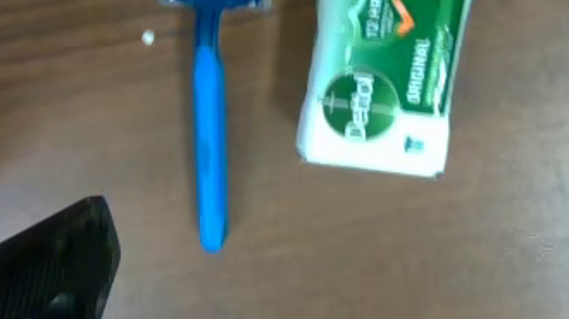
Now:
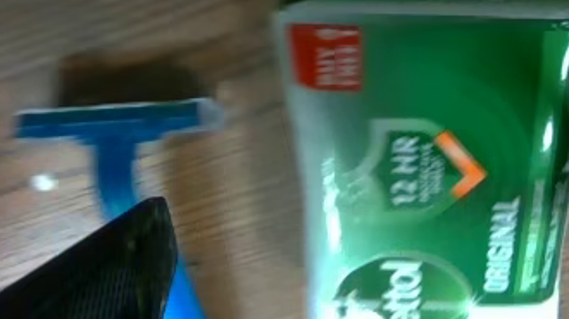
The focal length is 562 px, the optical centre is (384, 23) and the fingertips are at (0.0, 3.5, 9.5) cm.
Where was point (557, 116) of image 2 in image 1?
out of view
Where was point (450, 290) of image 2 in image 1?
[388, 97]
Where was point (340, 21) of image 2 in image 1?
out of view
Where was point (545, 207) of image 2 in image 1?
[443, 50]
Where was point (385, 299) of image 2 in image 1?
[352, 101]
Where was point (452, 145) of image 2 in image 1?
[399, 4]
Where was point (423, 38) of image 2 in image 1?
out of view
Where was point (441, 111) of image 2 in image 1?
out of view
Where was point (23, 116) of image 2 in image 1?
out of view
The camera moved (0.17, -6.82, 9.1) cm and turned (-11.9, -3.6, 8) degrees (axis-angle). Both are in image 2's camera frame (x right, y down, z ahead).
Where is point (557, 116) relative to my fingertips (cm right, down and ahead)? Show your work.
Match in image 1: out of view, so can't triangulate
Depth ~ 9.4 cm
Right of the camera = (x - centre x) * depth / focal length = (557 - 384) * 9.4 / 562 = 2.9 cm
Down from the camera = (y - centre y) * depth / focal length = (116 - 23) * 9.4 / 562 = 1.6 cm
From the fingertips = (right, down, depth) - fingertips = (2.9, 1.6, 9.4) - (0.0, 3.5, 9.5) = (2.9, -1.9, -0.1) cm
Between the fingers? maybe
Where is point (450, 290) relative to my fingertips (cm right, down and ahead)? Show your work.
Match in image 1: (388, 97)
Lens distortion: small
With the camera's turn undone = (388, 97) rotated by (11.9, 3.6, -8) degrees = (425, -24)
Shift in y = -24 - 290 = -314 px
Pixels from centre = -24 - 23 = -47 px
Depth = (focal length * move down - pixels from centre * move ahead) / shift = (562 * (-6.82) - (-47) * 9.1) / (-314) = (-3832.84 - (-427.7)) / (-314) = -3405.14 / (-314) = 10.8 cm
Right of the camera = (x - centre x) * depth / focal length = (450 - 384) * 10.8 / 562 = 1.3 cm
Down from the camera = (y - centre y) * depth / focal length = (290 - 23) * 10.8 / 562 = 5.1 cm
From the fingertips = (right, down, depth) - fingertips = (1.3, 5.1, 10.8) - (0.0, 3.5, 9.5) = (1.3, 1.6, 1.3) cm
Between the fingers? no
